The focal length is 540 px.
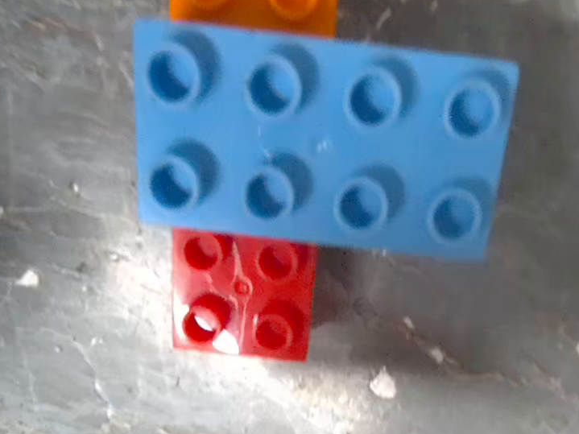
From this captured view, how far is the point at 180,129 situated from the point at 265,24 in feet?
0.090

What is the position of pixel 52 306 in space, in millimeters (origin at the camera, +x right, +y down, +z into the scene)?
(-62, 23, 151)

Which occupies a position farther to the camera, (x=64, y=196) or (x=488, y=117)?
(x=64, y=196)

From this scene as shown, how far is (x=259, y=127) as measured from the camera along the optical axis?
0.320 ft

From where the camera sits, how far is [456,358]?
0.139m

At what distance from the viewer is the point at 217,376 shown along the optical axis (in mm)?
149

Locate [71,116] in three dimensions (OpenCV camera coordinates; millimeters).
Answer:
(-50, -21, 141)

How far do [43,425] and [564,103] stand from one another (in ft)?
0.528

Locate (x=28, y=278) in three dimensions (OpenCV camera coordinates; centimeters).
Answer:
(-6.7, 1.6, 15.1)

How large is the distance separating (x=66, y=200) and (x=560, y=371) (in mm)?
136

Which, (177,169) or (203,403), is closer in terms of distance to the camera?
(177,169)

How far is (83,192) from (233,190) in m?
0.060

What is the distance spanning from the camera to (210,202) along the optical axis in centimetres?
10.1

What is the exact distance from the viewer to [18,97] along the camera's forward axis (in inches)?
5.59

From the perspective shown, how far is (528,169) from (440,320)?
0.136 ft

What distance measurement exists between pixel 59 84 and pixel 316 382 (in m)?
0.092

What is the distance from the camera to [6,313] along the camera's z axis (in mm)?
154

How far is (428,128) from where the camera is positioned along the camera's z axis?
0.307 feet

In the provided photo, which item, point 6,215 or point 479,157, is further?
point 6,215

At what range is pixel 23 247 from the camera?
0.489 ft

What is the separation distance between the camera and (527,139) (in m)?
0.127
